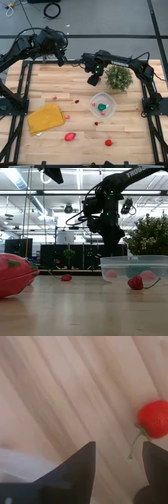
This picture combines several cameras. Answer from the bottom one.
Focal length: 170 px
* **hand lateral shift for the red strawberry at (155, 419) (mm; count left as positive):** -39
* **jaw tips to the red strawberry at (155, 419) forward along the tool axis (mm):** 60
